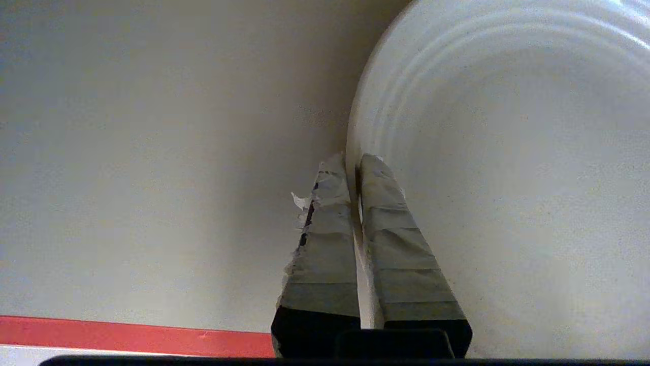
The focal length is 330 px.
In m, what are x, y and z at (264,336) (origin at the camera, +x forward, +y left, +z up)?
(0.215, 0.040, -0.097)

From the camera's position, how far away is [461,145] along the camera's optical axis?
22.0 centimetres

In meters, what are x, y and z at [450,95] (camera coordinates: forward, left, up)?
(0.215, -0.082, 0.061)

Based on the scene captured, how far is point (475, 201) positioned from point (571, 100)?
0.310 ft

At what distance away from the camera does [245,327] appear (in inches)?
8.49

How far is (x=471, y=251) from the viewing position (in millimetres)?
219

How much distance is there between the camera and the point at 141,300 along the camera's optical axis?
210 mm

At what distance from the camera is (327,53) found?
0.235 metres

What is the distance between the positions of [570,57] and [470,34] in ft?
0.249

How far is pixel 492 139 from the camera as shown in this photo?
8.71 inches

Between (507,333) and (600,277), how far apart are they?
73 millimetres

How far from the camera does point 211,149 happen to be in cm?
22.3

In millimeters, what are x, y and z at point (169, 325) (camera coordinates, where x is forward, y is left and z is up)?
(211, 101, -88)

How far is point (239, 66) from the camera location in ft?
0.733

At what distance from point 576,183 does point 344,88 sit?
0.174m

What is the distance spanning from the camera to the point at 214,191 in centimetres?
22.2

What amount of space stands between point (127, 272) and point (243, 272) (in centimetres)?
7.4

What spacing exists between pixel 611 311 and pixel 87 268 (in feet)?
1.100
